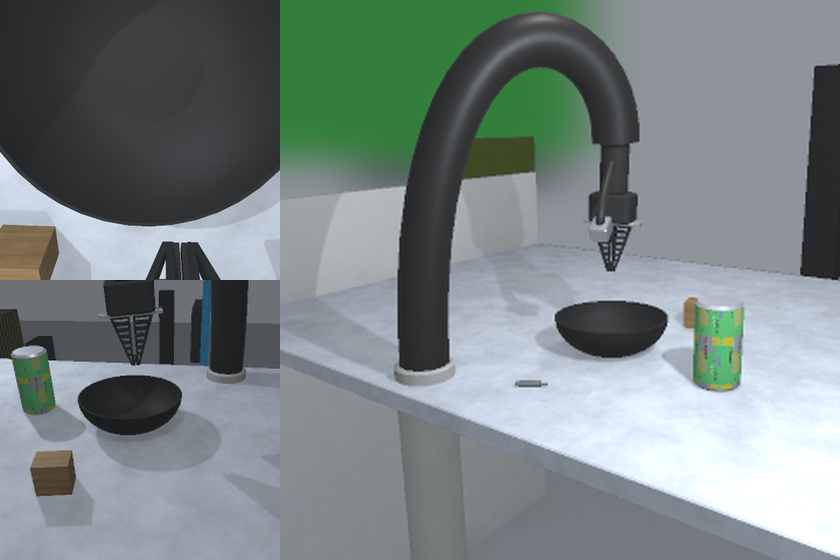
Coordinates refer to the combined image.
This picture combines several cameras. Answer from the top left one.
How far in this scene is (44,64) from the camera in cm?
18.1

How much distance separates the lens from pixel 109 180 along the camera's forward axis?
0.680ft

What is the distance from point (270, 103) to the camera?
0.576 ft

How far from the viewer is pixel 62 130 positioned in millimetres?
199

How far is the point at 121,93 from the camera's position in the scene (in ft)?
0.66

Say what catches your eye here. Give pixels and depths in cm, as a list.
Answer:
- block (19, 262): 23.6 cm
- bowl (146, 83): 19.8 cm

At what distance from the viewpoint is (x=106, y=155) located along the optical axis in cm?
21.2

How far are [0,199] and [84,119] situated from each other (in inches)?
4.79

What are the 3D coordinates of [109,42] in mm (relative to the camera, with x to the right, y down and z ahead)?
(-20, -64, 186)

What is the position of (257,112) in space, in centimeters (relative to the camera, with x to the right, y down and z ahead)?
(8.0, -1.9, 18.3)

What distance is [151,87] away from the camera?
7.86 inches

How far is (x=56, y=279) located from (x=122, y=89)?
0.24m

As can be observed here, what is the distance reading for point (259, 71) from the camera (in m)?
0.17
